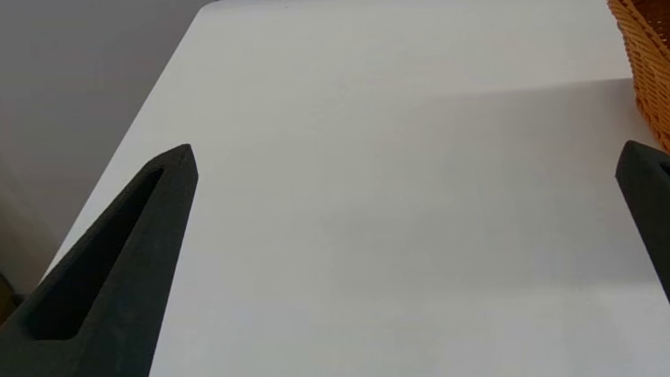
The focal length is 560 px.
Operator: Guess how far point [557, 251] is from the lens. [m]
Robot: 0.361
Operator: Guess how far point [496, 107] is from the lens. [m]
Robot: 0.485
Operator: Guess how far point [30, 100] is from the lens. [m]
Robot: 0.811
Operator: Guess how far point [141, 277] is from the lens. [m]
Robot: 0.091
